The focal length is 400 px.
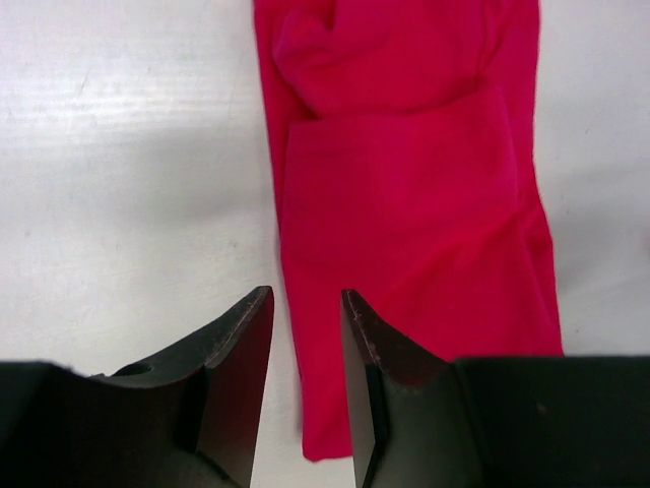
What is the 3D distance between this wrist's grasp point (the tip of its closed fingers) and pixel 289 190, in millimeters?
113

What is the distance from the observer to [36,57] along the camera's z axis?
0.650ft

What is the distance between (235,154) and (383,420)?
21.0 cm

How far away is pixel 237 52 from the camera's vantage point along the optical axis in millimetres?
228

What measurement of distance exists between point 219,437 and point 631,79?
425 mm

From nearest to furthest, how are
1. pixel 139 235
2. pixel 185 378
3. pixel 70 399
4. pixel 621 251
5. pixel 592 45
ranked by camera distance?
pixel 70 399 < pixel 185 378 < pixel 139 235 < pixel 592 45 < pixel 621 251

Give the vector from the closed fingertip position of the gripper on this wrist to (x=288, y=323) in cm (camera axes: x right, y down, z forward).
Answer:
(-1.7, 3.5, 13.5)

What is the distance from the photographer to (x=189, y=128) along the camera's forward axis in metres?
0.230

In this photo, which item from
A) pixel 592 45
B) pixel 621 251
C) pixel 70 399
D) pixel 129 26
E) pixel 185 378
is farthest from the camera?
pixel 621 251

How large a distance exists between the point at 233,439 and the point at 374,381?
1.63 inches

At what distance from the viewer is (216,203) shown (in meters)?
0.246

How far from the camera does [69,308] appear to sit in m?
0.233

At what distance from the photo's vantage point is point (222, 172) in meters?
0.243

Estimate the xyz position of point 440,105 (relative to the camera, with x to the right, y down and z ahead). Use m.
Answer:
(0.078, -0.095, 0.258)

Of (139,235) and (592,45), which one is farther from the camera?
(592,45)

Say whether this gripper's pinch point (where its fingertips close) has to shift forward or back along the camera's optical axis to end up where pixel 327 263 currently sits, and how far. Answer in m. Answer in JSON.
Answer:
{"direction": "forward", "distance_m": 0.111}

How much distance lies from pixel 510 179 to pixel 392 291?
0.371ft

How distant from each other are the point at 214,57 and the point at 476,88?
0.169m

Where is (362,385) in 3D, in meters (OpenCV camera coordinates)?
(0.009, 0.029, 0.085)

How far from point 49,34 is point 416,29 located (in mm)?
202

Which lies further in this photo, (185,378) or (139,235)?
(139,235)

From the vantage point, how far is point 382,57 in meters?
0.238

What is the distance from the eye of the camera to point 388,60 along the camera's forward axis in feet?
0.786

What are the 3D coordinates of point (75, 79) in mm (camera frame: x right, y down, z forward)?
(-129, -90, 206)

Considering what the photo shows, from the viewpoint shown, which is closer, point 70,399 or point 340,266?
point 70,399

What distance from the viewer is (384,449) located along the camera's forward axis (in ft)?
0.209

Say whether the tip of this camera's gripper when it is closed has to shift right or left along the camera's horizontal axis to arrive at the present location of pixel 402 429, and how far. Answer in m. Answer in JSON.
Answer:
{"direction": "right", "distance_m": 0.017}
